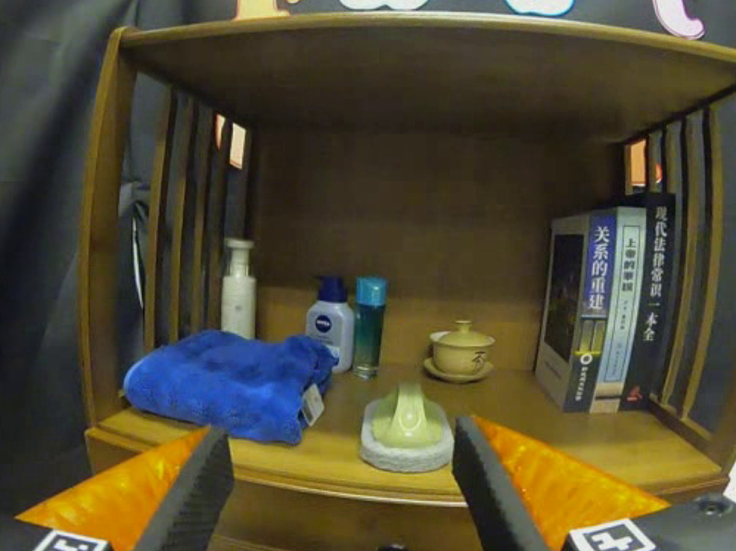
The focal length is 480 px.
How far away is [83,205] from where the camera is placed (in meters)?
0.34

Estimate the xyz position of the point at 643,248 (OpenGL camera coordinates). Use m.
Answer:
(0.291, 0.027, -0.450)

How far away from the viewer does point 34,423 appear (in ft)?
2.80

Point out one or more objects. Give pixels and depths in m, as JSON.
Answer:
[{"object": "folded blue towel", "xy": [229, 385], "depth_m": 0.392}, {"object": "white pump bottle", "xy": [238, 288], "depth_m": 0.600}, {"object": "saucer", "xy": [460, 374], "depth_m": 0.582}, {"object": "countertop", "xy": [568, 430], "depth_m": 0.429}, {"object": "scrubbing brush", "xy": [406, 427], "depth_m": 0.359}]

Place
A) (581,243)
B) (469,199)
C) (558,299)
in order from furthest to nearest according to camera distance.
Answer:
1. (469,199)
2. (558,299)
3. (581,243)

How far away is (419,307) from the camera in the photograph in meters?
0.67

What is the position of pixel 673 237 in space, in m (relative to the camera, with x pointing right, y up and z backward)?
(0.329, 0.039, -0.445)

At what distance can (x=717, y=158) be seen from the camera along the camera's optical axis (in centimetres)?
36.6

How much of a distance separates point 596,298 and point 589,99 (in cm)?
23.6

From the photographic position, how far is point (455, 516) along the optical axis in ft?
1.03

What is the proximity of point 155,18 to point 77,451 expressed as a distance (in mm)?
1403

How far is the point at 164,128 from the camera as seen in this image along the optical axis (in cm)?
43.9

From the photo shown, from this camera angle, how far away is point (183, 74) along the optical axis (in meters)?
0.41

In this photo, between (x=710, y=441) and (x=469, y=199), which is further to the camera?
(x=469, y=199)

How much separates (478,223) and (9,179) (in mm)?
896

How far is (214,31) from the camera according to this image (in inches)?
12.77

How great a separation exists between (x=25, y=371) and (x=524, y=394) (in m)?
0.97
